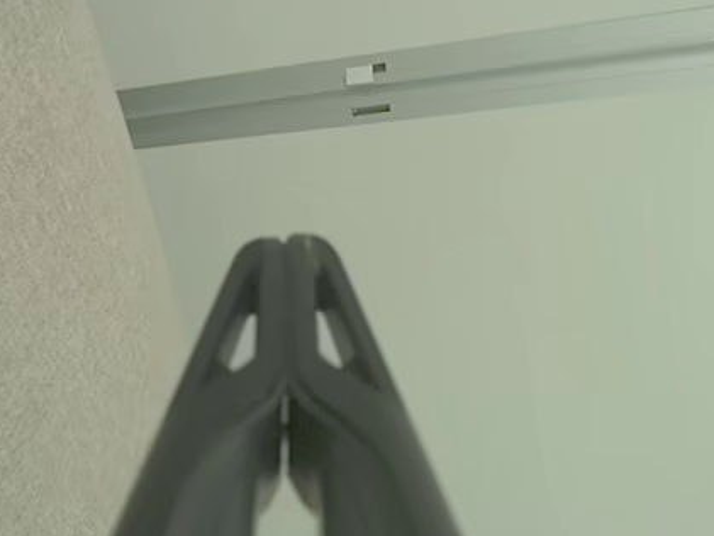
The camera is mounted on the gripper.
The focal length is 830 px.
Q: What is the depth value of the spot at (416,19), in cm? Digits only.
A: 70.2
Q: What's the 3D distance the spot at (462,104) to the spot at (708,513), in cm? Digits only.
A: 59.6
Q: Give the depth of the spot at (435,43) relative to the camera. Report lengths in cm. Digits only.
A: 71.4
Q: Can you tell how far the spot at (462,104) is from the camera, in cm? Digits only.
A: 74.8
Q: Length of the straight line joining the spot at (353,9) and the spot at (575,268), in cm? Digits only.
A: 34.4
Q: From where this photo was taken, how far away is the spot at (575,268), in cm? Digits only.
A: 84.5
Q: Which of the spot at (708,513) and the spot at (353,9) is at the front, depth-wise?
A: spot at (353,9)
